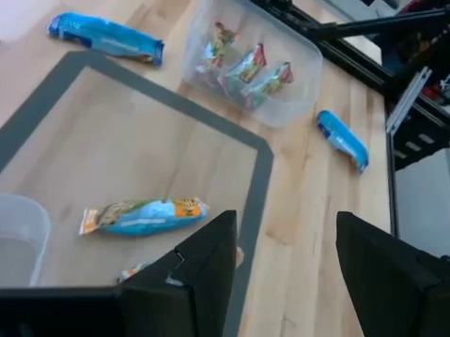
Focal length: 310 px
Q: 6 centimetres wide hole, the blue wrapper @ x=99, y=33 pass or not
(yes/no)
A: yes
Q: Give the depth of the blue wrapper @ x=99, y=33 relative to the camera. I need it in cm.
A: about 36.9 centimetres
